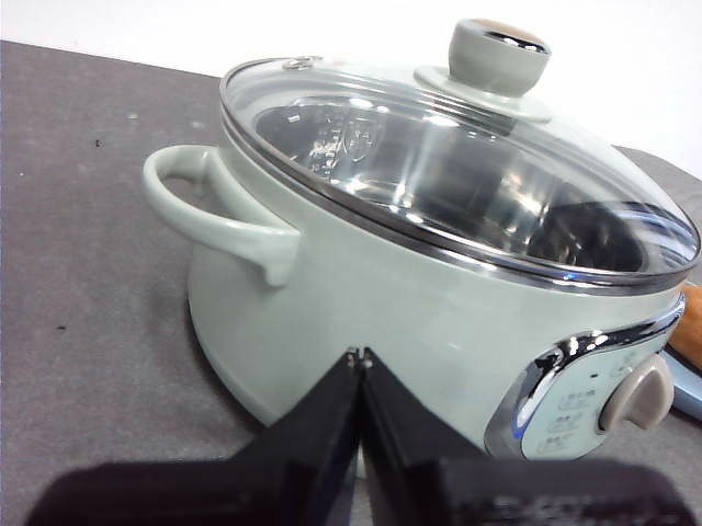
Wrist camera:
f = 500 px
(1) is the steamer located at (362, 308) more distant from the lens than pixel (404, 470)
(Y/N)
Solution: Y
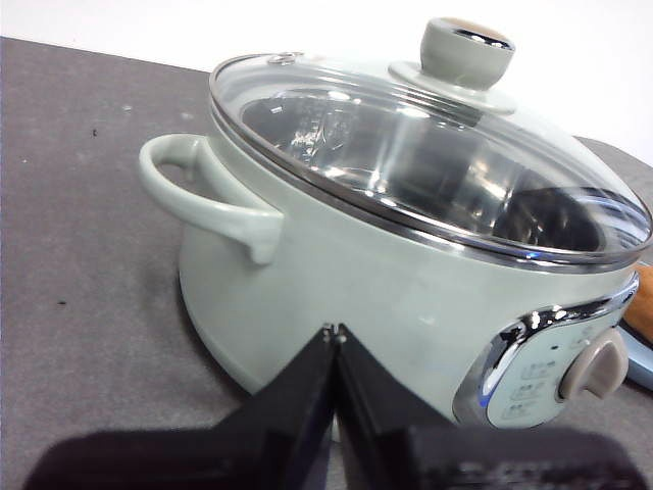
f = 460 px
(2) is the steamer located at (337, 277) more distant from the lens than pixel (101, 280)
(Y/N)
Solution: N
